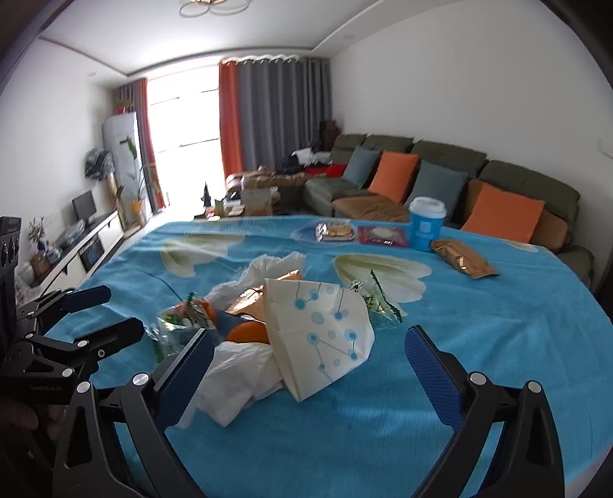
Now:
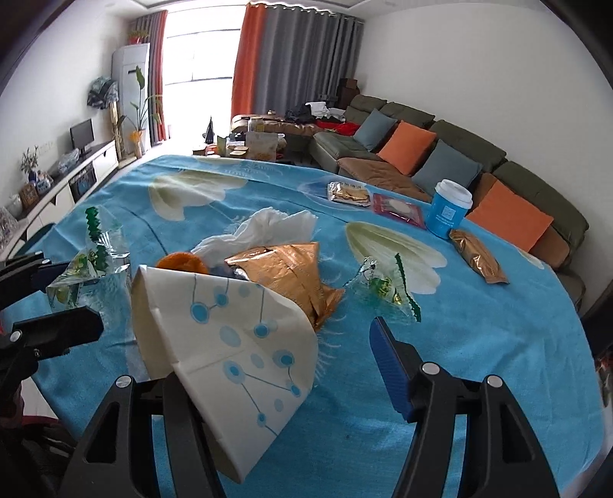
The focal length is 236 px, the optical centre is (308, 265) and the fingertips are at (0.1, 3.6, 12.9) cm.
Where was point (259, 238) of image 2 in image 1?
[259, 281]
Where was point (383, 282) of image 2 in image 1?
[368, 298]
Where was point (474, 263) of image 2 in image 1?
[458, 265]
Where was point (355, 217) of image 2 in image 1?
[342, 250]
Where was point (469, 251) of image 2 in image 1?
[452, 256]
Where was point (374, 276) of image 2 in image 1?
[359, 294]
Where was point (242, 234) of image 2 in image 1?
[244, 279]
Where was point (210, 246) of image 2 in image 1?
[219, 292]
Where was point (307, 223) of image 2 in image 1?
[298, 262]
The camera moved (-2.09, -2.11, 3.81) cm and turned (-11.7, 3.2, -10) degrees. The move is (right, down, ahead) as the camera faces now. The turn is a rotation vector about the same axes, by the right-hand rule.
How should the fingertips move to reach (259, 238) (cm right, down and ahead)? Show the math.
In image 1: (259, 281)
Lens distortion: too large to triangulate
Depth ≈ 21.1 cm
Right of the camera = (x - centre x) · depth / focal length = (259 - 308) · 21.1 / 236 = -4.4 cm
Down from the camera = (y - centre y) · depth / focal length = (238 - 265) · 21.1 / 236 = -2.4 cm
From the fingertips = (right, down, depth) - fingertips = (-4.4, -2.4, 21.1) - (0.1, 3.6, 12.9) = (-4.5, -6.0, 8.2) cm
Between the fingers? no
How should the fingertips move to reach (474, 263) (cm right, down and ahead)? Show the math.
In image 1: (458, 265)
Lens distortion: too large to triangulate
Depth ≈ 25.5 cm
Right of the camera ≈ 21.8 cm
Down from the camera ≈ -0.3 cm
From the fingertips = (right, down, depth) - fingertips = (21.8, -0.3, 25.5) - (0.1, 3.6, 12.9) = (21.7, -3.9, 12.6) cm
Between the fingers? no
